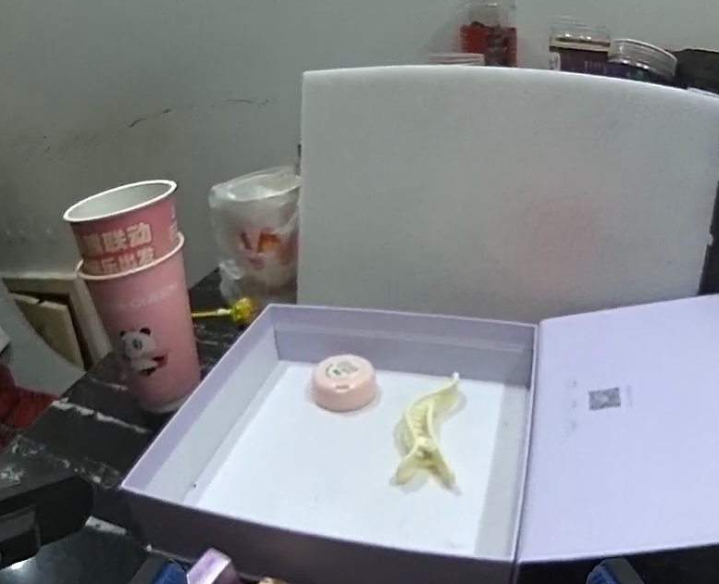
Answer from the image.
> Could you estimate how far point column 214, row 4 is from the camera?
Around 68.3 cm.
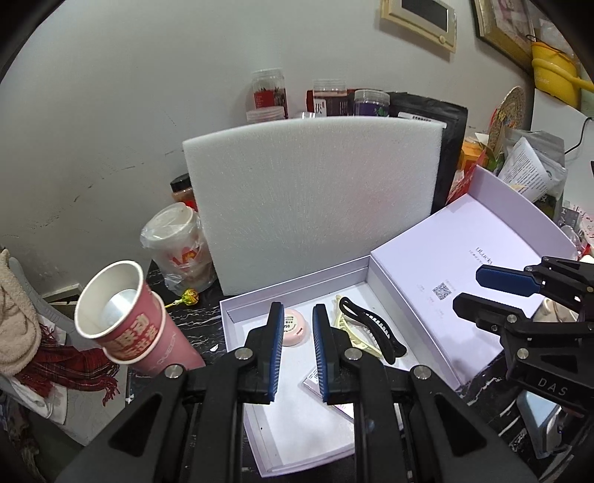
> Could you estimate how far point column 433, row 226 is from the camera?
Around 29.9 cm.
